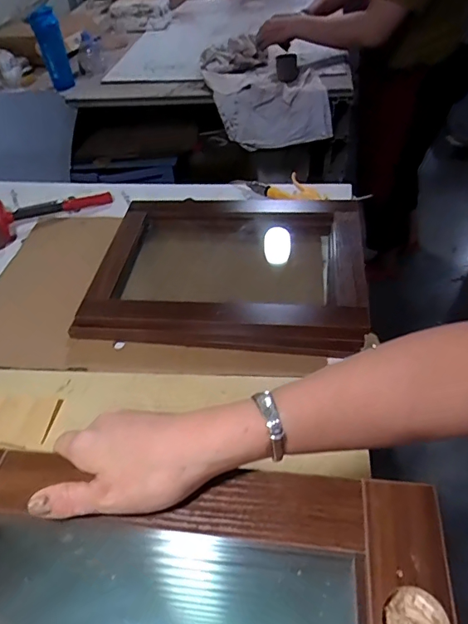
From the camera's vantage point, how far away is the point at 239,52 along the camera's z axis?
66.42 inches

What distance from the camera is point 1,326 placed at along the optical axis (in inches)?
34.94

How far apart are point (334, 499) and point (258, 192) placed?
0.896 m

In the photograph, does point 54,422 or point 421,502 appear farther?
point 54,422

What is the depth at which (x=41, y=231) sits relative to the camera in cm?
104.9

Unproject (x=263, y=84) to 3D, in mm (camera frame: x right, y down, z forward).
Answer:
(96, -745, 1517)

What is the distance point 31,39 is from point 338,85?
3.888 feet

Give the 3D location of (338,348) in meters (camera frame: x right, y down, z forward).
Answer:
(0.162, 0.056, 0.716)

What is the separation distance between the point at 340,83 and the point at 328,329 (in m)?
1.150

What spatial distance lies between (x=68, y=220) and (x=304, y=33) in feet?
3.076

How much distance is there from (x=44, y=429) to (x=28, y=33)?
1.733m

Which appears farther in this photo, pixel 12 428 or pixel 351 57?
pixel 351 57

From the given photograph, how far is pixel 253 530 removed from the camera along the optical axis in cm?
28.9

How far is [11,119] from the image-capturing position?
149.5 cm

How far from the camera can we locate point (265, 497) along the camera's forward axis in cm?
30.3

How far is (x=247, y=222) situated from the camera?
3.171ft

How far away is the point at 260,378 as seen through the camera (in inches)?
27.05

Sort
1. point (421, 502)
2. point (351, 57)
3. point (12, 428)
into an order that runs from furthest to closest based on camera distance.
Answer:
point (351, 57), point (12, 428), point (421, 502)

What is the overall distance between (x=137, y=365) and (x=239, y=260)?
349mm

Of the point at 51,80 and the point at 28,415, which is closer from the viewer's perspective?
the point at 28,415

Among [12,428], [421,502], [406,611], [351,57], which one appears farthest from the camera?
[351,57]

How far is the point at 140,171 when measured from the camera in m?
1.891

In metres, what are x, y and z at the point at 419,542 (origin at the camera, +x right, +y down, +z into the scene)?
(0.110, 0.137, 0.275)
